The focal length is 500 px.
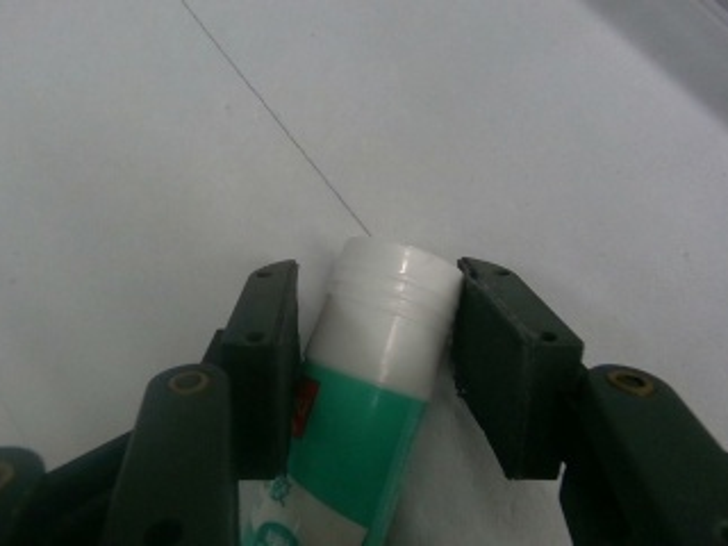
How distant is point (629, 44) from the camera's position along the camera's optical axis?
0.414 ft

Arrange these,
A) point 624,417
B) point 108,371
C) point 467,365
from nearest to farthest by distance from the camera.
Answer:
point 624,417 → point 467,365 → point 108,371

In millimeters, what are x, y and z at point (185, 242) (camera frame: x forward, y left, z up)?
(118, 43, 7)

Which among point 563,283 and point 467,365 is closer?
point 467,365

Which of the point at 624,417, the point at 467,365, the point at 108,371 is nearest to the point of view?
the point at 624,417

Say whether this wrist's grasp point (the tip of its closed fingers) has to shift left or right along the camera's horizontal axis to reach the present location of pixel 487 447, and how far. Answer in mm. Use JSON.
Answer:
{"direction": "right", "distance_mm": 25}

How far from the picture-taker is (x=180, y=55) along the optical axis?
127 mm

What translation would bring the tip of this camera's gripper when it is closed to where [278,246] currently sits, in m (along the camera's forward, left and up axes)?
(0.005, 0.022, 0.013)

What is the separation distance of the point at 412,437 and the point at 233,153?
8.1 centimetres

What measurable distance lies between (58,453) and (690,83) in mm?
174

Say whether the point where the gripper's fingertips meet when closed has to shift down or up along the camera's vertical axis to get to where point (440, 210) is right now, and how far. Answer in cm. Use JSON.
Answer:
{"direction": "up", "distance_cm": 2.1}

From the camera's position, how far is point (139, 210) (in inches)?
4.69

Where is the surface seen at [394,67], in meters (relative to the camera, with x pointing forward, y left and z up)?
(0.126, -0.008, 0.052)

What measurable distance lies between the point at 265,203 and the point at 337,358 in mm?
54

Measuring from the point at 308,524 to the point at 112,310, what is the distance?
7.2 centimetres

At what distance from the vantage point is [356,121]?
4.85 inches

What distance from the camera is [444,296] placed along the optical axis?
0.09m

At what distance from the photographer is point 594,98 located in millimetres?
124

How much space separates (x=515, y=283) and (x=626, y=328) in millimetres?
44

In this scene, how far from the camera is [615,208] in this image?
0.389 feet

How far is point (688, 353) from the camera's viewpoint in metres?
0.11

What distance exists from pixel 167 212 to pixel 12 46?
6.7cm

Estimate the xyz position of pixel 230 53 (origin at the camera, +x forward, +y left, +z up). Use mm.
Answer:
(127, 35, 57)

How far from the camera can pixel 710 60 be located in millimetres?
125

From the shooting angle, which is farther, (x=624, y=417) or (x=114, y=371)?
(x=114, y=371)

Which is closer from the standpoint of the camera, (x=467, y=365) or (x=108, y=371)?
(x=467, y=365)

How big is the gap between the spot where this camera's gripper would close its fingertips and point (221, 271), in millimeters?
37
